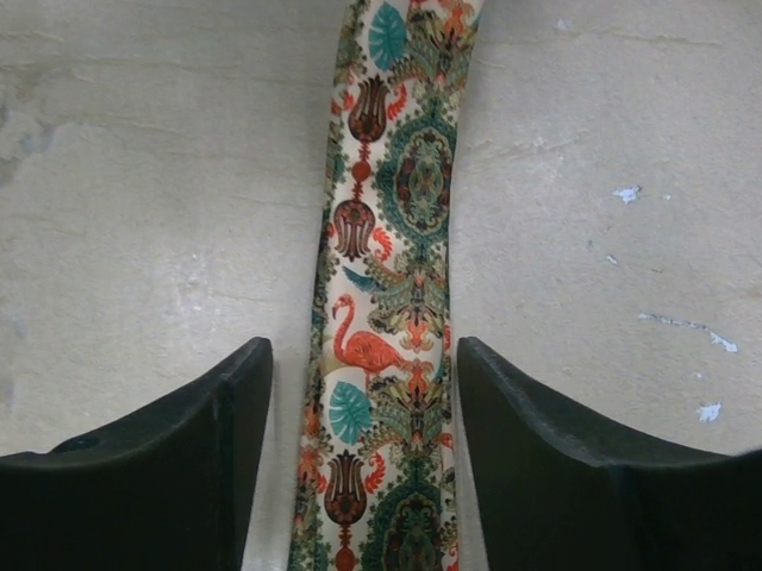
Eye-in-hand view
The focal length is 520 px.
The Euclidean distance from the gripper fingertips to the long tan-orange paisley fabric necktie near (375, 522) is 2 inches.
